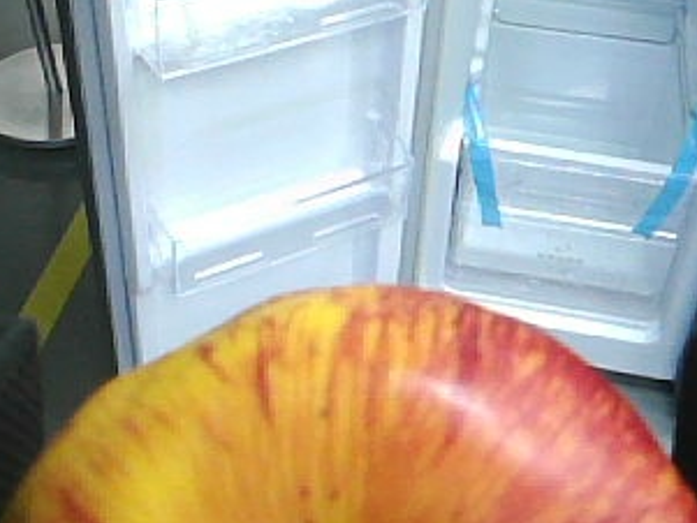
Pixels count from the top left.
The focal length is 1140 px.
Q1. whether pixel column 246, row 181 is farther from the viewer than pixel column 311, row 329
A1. Yes.

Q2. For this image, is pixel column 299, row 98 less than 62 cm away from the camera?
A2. No.

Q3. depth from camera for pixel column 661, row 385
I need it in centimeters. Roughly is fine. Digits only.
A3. 161

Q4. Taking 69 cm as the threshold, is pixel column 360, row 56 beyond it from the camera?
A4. Yes.

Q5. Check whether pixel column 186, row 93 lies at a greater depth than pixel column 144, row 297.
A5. No.

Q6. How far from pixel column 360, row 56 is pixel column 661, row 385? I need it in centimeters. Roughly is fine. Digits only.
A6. 74

